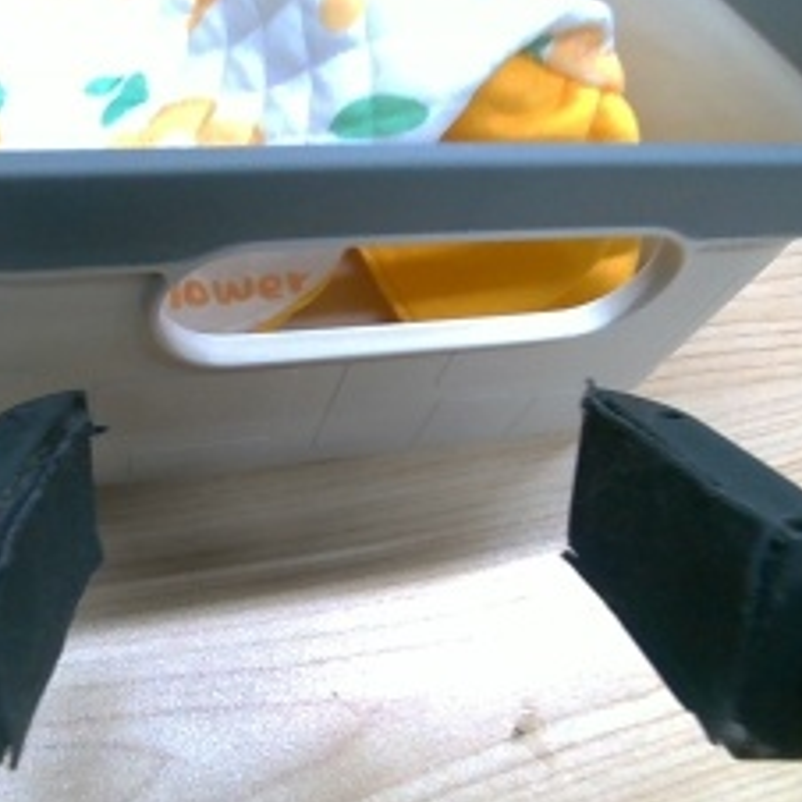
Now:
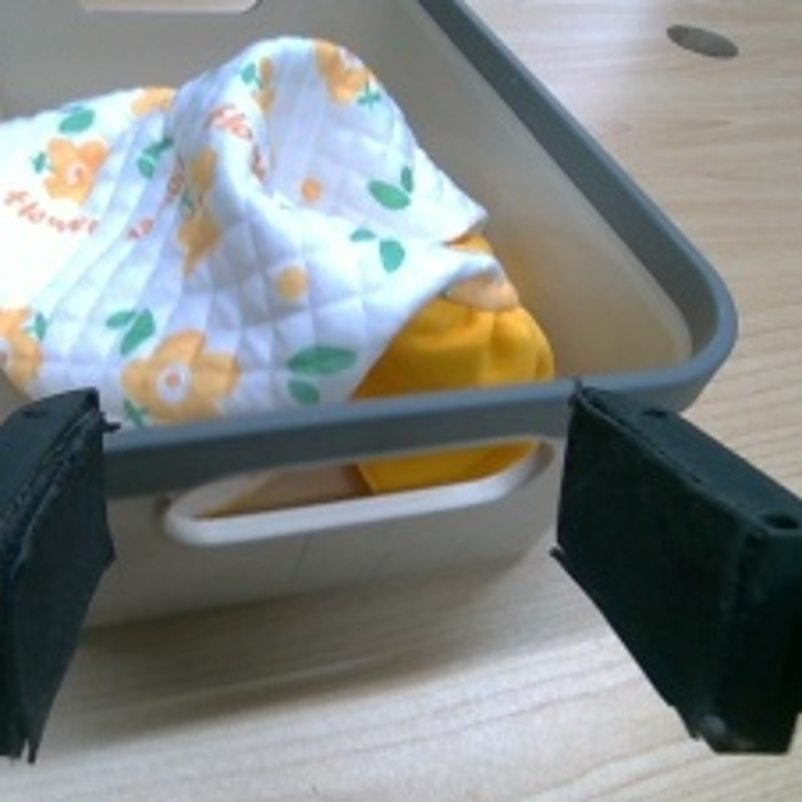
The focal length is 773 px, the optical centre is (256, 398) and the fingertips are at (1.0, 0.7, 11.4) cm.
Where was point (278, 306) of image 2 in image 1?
[320, 44]
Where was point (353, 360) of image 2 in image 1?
[422, 117]
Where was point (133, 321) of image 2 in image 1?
[119, 87]
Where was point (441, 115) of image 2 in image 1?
out of view
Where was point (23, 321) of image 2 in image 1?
out of view
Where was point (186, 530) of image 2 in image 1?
[184, 343]
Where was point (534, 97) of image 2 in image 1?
out of view
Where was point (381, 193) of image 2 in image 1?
out of view
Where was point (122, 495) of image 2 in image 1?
[94, 257]
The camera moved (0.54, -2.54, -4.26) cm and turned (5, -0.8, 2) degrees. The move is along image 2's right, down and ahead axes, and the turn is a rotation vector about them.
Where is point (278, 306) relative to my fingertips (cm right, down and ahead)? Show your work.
Match in image 1: (320, 44)
Lens distortion: small
Without the rotation = (320, 44) rotated by (-5, 0.8, -2) degrees = (318, 120)
Parallax in y = 120 - 306 = -186 px
Pixels from centre = 120 - 398 = -278 px
Depth = (focal length × move down - pixels from centre × move ahead) / parallax = (773 × (-2.54) - (-278) × (-4.26)) / (-186) = (-1963.42 - 1184.28) / (-186) = -3147.7 / (-186) = 16.9 cm
Right of the camera = (x - centre x) × depth / focal length = (278 - 256) × 16.9 / 773 = 0.5 cm
Down from the camera = (y - centre y) × depth / focal length = (306 - 398) × 16.9 / 773 = -2.0 cm
Offset = (right, down, depth) - fingertips = (0.5, -2.0, 16.9) - (1.0, 0.7, 11.4) = (-0.5, -2.7, 5.5) cm
Is that point where the fingertips would close? no
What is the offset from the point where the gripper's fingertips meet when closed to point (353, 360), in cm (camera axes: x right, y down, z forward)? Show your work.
Match in image 1: (422, 117)
Lens distortion: small
Without the rotation = (422, 117) rotated by (-5, 0.8, -2) degrees = (420, 185)
Parallax in y = 185 - 360 = -175 px
Pixels from centre = 185 - 398 = -213 px
Depth = (focal length × move down - pixels from centre × move ahead) / parallax = (773 × (-2.54) - (-213) × (-4.26)) / (-175) = (-1963.42 - 907.38) / (-175) = -2870.8 / (-175) = 16.4 cm
Right of the camera = (x - centre x) × depth / focal length = (353 - 256) × 16.4 / 773 = 2.1 cm
Down from the camera = (y - centre y) × depth / focal length = (360 - 398) × 16.4 / 773 = -0.8 cm
Offset = (right, down, depth) - fingertips = (2.1, -0.8, 16.4) - (1.0, 0.7, 11.4) = (1.1, -1.5, 5.0) cm
Is that point where the fingertips would close? no
